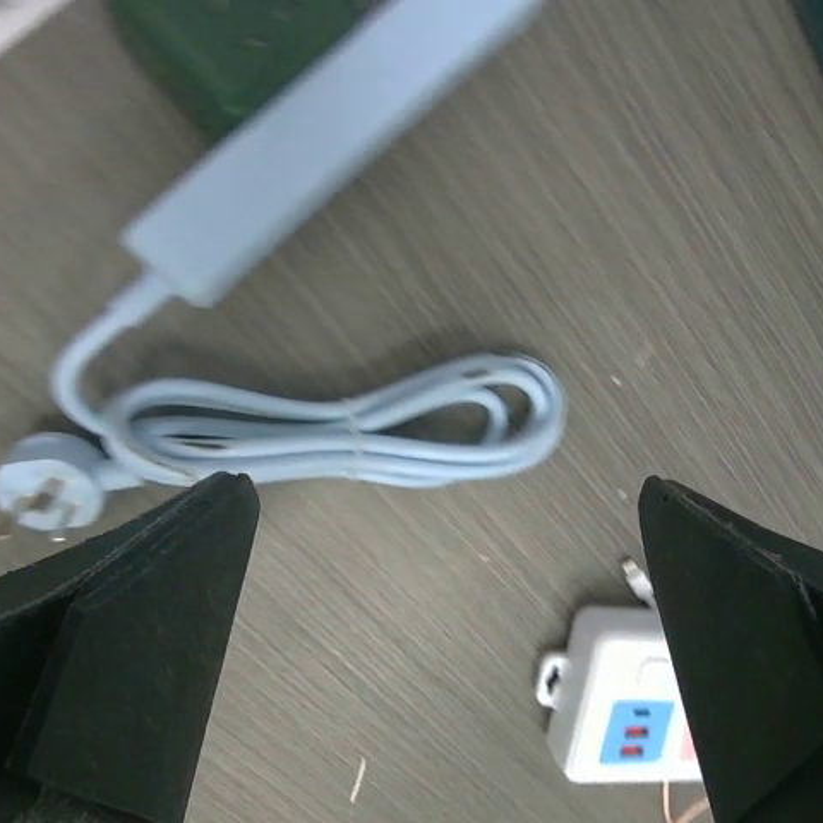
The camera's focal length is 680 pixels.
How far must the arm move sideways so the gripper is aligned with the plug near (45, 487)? Roughly 14.5 centimeters left.
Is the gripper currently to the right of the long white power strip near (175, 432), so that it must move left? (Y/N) Y
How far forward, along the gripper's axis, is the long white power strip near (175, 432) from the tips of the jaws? 7.0 centimeters or so.
